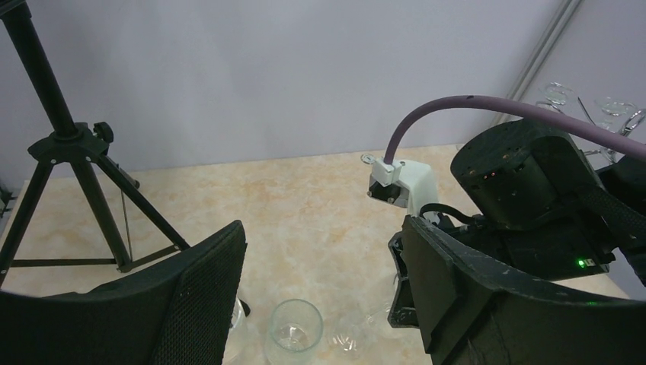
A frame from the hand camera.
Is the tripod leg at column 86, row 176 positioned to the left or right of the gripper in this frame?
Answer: left
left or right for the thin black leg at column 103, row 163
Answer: left
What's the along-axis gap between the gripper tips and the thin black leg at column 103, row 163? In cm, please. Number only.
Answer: 16.7
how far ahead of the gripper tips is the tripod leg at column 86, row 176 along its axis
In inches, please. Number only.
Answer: 6.6
